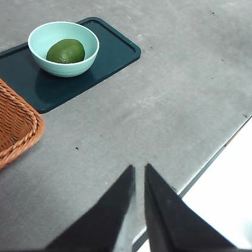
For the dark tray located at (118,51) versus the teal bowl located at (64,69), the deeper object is the dark tray.
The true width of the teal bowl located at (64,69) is 11.8 cm.
